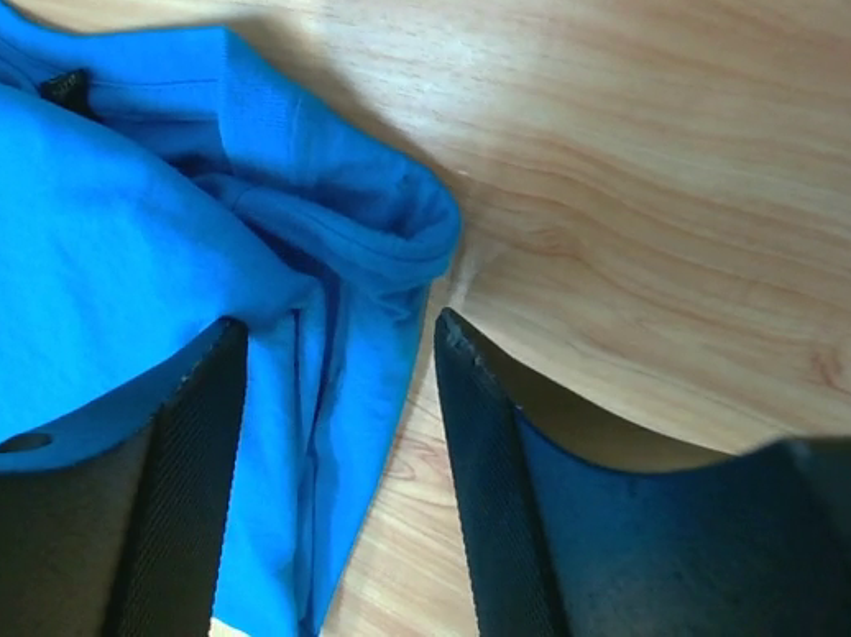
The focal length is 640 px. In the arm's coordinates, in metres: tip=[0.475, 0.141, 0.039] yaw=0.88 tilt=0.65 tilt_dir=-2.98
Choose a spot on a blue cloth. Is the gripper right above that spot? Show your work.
Blue cloth: at (51, 250)
Where the gripper would land: (348, 320)
Gap right in the picture ~ -0.094 m
Gap up in the picture ~ 0.000 m
Picture right, in the arm's axes = (cos(yaw), sin(yaw)) = (cos(0.88), sin(0.88)) = (0.637, 0.771)
Picture up, in the arm's axes = (-sin(yaw), cos(yaw)) = (-0.771, 0.637)
Move = gap right * picture right + gap up * picture up = -0.094 * (0.637, 0.771) + 0.000 * (-0.771, 0.637) = (-0.060, -0.072) m
New position = tip + move = (0.475, 0.141) + (-0.060, -0.072) = (0.415, 0.069) m
Length of the move = sqrt((-0.060)**2 + (-0.072)**2) = 0.094 m
Lined up (within 0.02 m)? 0.094 >= 0.02, so no
